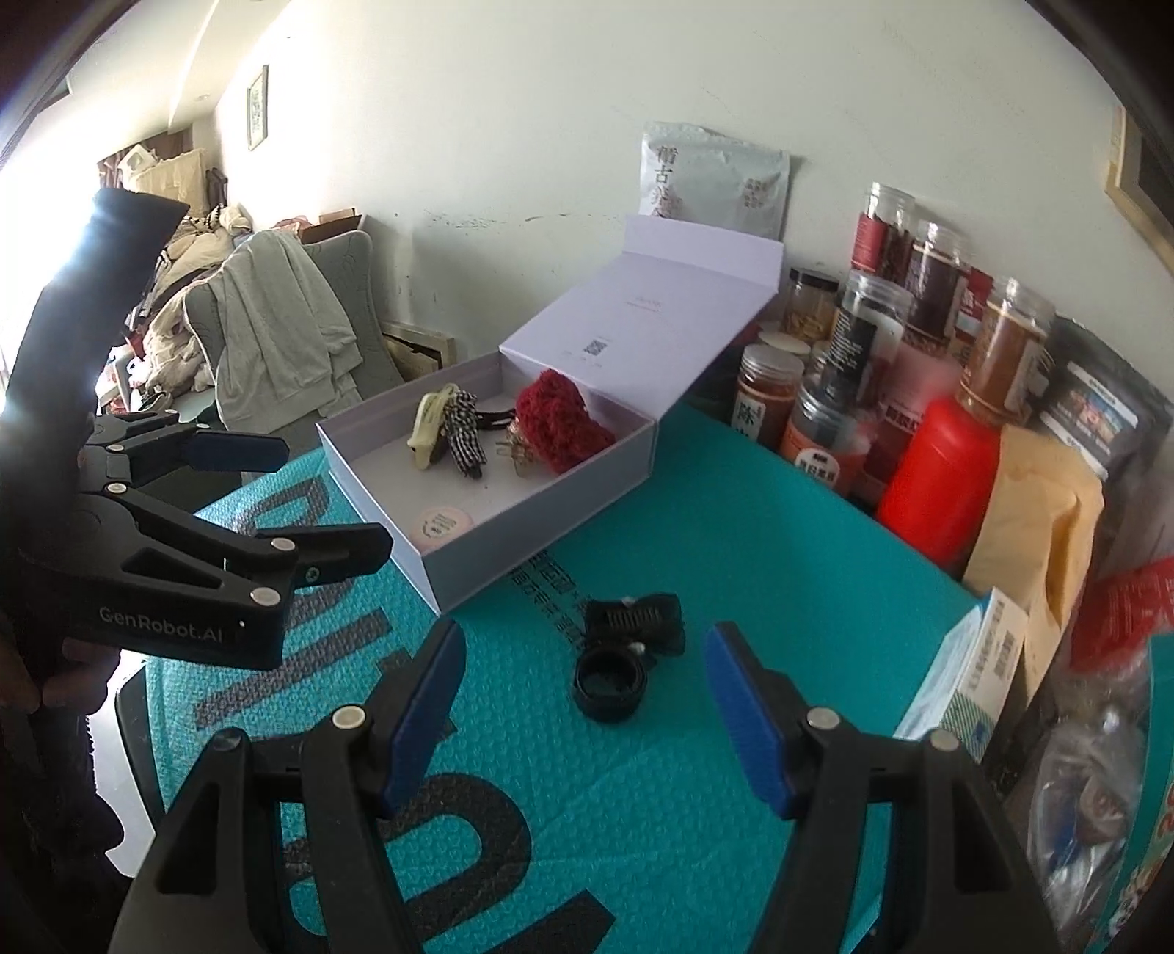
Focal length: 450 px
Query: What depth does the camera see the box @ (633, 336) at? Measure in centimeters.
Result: I'd estimate 43.7 cm.
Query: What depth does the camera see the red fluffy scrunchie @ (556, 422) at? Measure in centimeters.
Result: I'd estimate 35.3 cm.
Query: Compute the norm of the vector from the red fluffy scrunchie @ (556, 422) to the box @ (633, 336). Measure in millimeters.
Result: Just about 155 mm.
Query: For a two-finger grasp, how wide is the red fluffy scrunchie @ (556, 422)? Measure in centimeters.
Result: About 5.7 cm across.
